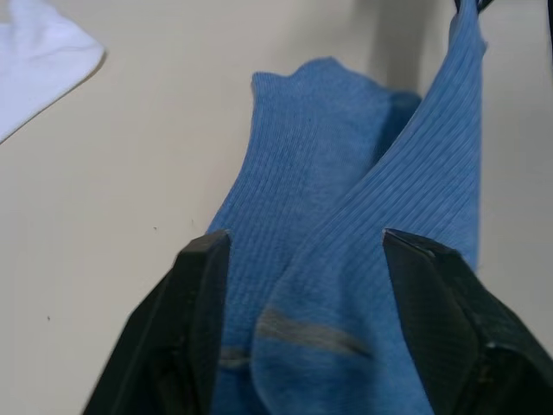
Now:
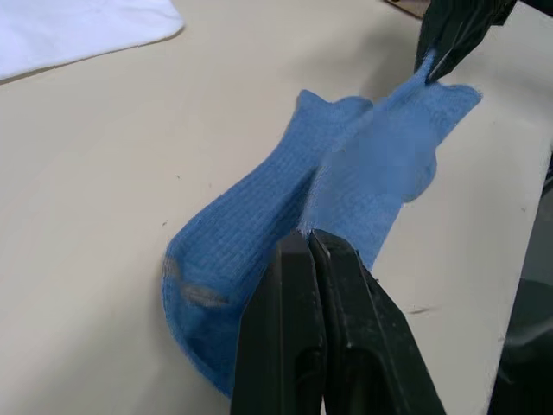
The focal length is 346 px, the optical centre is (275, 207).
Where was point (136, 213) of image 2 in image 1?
[123, 292]
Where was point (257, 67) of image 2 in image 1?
[197, 68]
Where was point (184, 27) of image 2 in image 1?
[106, 53]
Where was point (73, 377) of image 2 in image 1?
out of view
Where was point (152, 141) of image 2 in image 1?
[113, 200]
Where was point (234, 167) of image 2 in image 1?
[210, 194]
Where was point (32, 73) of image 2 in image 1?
out of view
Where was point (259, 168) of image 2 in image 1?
[237, 185]
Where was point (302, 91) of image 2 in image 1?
[255, 75]
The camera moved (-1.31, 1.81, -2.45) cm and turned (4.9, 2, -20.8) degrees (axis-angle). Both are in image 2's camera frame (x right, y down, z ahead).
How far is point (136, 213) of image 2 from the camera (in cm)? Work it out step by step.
Match in image 1: (123, 292)
Lens distortion: small
Corrected for the turn = (123, 292) rotated by (-4.9, -2, 20.8) degrees = (79, 261)
Parallax in x = 79 - 136 = -57 px
Pixels from centre = 79 - 275 = -196 px
Depth = (focal length * move right - pixels from centre * move ahead) / parallax = (346 * (-1.31) - (-196) * (-2.45)) / (-57) = (-453.26 - 480.2) / (-57) = -933.46 / (-57) = 16.4 cm
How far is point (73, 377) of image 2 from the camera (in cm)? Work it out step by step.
Match in image 1: out of view, so can't triangulate
Estimated depth ~ 12.1 cm
